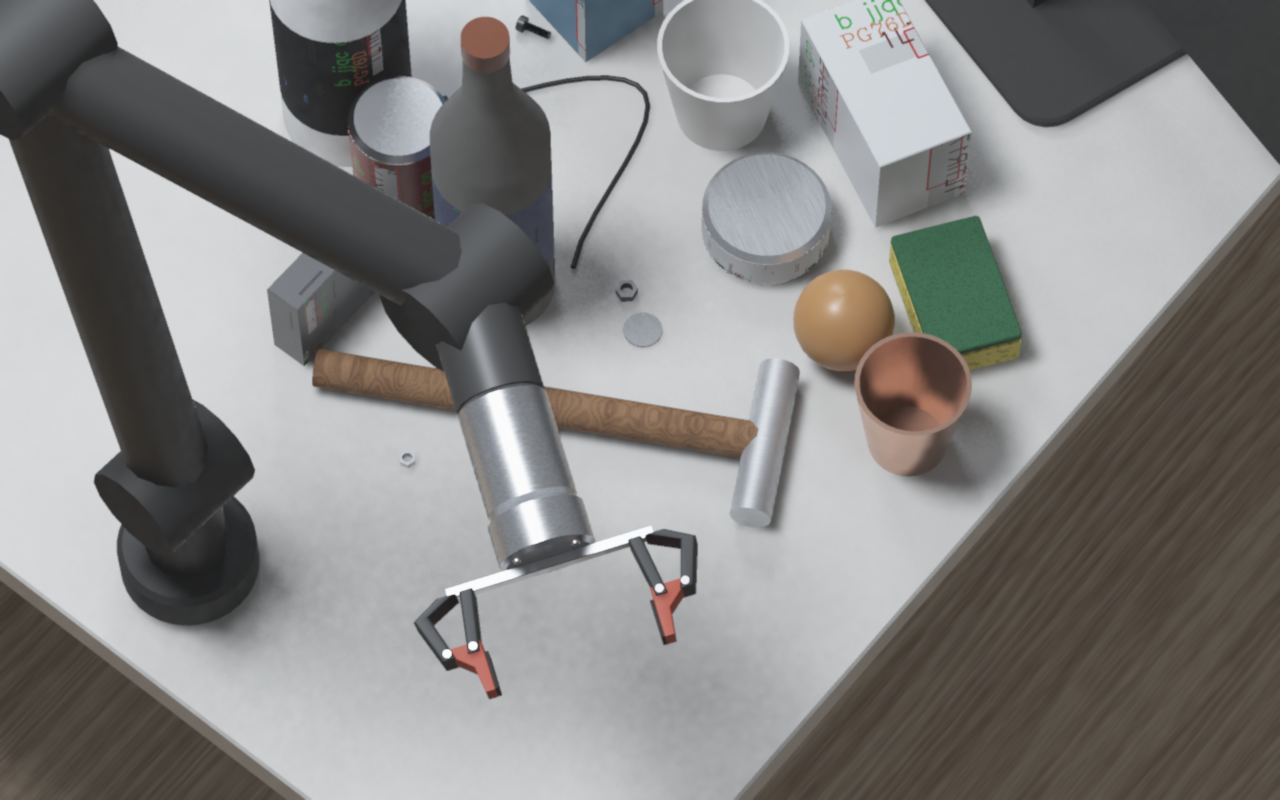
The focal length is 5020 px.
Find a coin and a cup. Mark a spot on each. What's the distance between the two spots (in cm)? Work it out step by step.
Coin: at (642, 330), depth ≈ 328.5 cm
Cup: at (722, 68), depth ≈ 337.0 cm
Offset in the image plane ≈ 18.5 cm
Depth offset = 337.0 - 328.5 = 8.5 cm
Total distance = √(offset in the image plane² + depth offset²) = √(18.5² + 8.5²) = 20.4 cm
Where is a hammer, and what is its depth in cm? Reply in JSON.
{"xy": [618, 418], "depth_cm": 322.9}
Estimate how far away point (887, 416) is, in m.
3.252
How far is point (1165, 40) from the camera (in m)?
3.380
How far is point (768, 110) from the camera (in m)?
3.332
